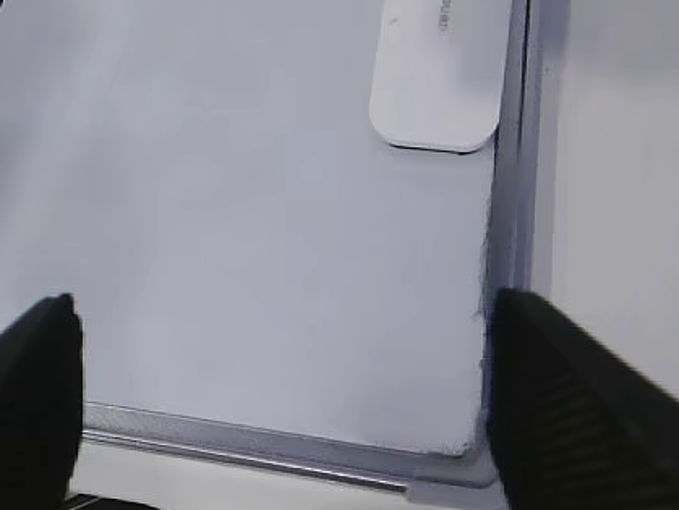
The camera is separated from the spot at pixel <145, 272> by 40.6cm.
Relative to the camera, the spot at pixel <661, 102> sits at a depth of 39.8cm.
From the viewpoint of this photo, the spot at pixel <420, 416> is 37.2cm away.
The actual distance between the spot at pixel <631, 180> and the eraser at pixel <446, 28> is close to 11.5cm.
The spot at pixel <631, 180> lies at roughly 39.2cm from the camera.
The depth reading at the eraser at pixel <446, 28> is 38.1cm.
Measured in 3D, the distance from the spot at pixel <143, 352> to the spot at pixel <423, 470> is 14.5cm.
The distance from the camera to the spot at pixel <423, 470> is 36.3cm.
